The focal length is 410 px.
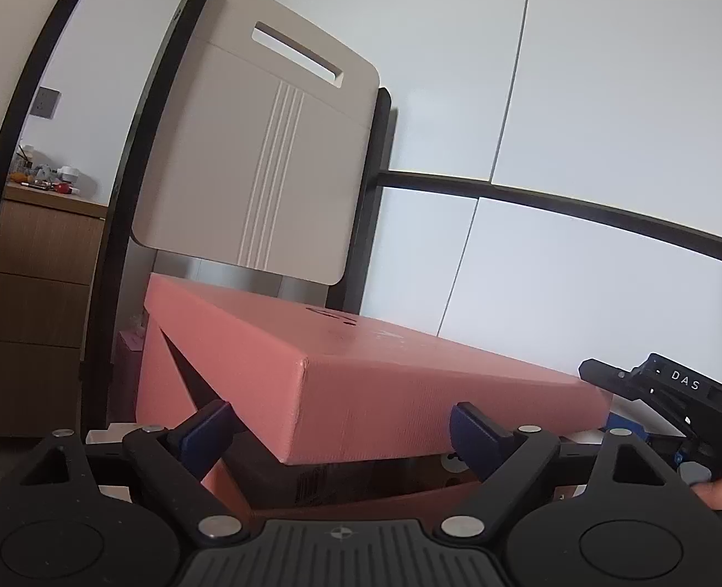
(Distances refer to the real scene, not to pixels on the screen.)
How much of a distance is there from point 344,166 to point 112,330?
36.5cm

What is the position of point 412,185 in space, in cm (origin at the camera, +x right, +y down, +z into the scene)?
(7.4, -15.4, 57.3)

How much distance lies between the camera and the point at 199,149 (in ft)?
1.292

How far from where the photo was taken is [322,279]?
548mm

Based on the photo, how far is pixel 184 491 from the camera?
0.222ft

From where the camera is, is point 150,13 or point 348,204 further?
point 150,13

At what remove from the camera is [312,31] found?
476 millimetres

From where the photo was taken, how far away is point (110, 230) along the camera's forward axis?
1.099 ft

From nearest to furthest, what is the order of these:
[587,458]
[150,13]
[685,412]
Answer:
1. [587,458]
2. [685,412]
3. [150,13]

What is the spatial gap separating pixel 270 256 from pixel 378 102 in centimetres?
30.1

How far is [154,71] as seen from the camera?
1.116 ft

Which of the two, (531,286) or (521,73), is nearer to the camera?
(531,286)

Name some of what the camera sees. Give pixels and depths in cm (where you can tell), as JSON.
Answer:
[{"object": "pink cardboard box lid", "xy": [373, 380]}, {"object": "wooden drawer cabinet", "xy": [32, 292], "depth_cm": 65.2}]

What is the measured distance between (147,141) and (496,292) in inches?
16.20

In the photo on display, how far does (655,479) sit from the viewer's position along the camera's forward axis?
7.0 cm

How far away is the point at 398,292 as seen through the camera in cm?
55.8

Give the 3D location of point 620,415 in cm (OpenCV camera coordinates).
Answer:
(26.5, 12.0, 34.5)

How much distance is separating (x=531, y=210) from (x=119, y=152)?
1167 millimetres
